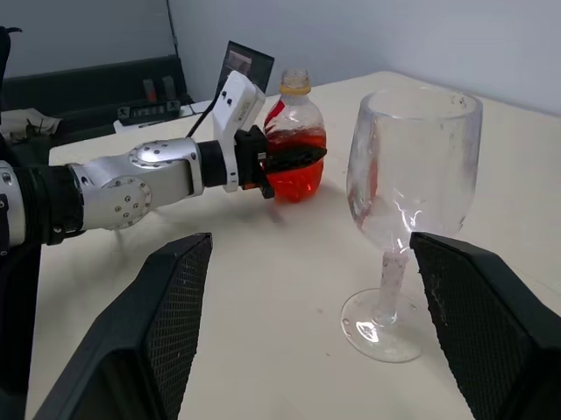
closer to camera (the bottle located at (x=294, y=141) vs the surface at (x=323, y=197)) = the bottle located at (x=294, y=141)
closer to camera (the surface at (x=501, y=356) vs the surface at (x=389, y=161)) = the surface at (x=501, y=356)
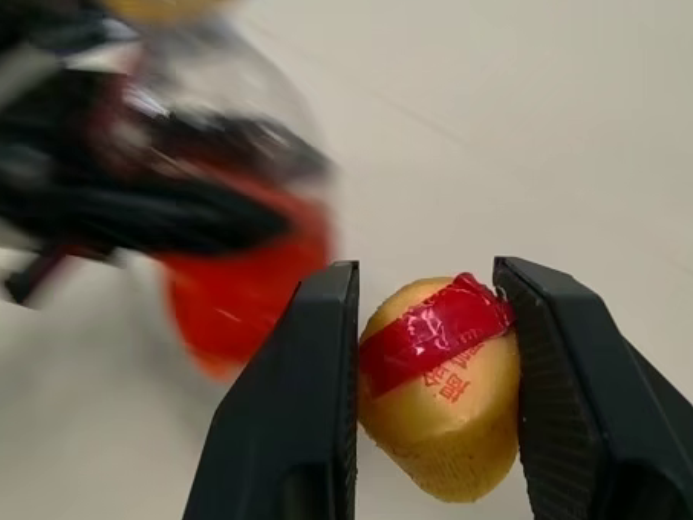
closer to camera (the cap located at (x=442, y=383) vs the surface at (x=60, y=66)) = the cap located at (x=442, y=383)
closer to camera (the surface at (x=661, y=424) vs the surface at (x=484, y=493)) = the surface at (x=661, y=424)
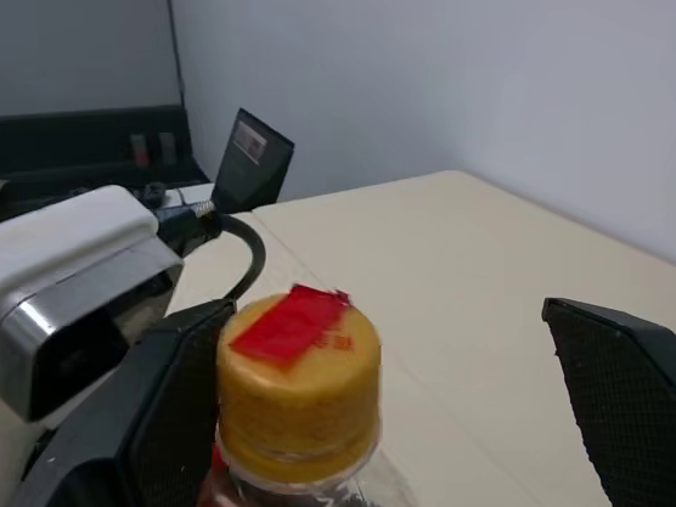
closer to camera (the cap located at (x=298, y=383) vs the surface at (x=77, y=237)) = the cap located at (x=298, y=383)
